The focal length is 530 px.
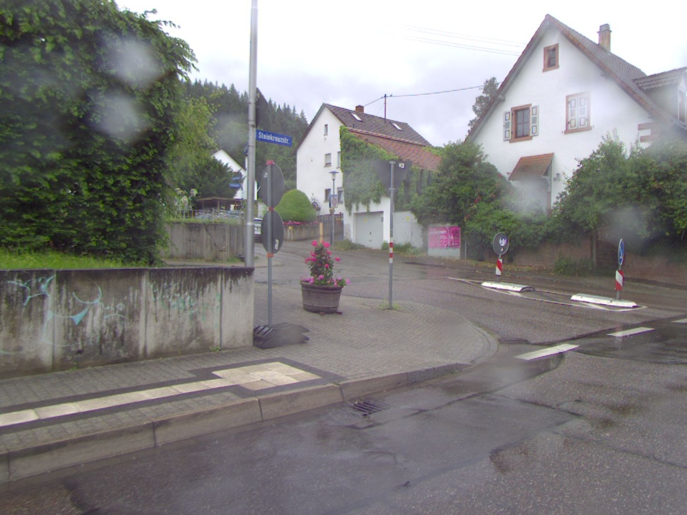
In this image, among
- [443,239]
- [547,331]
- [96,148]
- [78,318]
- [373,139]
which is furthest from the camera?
[373,139]

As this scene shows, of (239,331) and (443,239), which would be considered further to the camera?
(443,239)

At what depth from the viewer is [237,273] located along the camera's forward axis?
7.15m

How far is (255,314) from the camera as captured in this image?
8.85 meters

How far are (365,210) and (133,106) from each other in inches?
954

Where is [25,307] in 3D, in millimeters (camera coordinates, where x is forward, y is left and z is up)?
(5489, 3324, -501)

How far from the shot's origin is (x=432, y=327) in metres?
9.16

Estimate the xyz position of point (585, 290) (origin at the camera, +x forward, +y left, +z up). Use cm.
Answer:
(1424, -654, -86)

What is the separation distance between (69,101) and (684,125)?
78.2 feet

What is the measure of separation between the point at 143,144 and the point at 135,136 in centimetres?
16

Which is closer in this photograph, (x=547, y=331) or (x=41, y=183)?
(x=41, y=183)

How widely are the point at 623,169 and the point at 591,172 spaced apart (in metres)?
1.43

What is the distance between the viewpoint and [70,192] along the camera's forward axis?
7.68m

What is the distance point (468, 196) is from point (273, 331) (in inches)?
777

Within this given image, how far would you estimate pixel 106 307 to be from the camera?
6.04m

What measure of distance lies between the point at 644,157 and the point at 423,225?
449 inches

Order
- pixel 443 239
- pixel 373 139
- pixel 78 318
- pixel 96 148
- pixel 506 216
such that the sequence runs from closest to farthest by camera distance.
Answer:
pixel 78 318
pixel 96 148
pixel 506 216
pixel 443 239
pixel 373 139

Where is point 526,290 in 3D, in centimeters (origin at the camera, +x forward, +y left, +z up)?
(1484, -514, -90)

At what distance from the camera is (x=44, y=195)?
741 centimetres

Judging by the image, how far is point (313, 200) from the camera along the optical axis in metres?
42.6

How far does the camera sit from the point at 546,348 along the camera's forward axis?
311 inches

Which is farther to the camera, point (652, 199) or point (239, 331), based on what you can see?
point (652, 199)

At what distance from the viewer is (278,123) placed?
25.3 feet
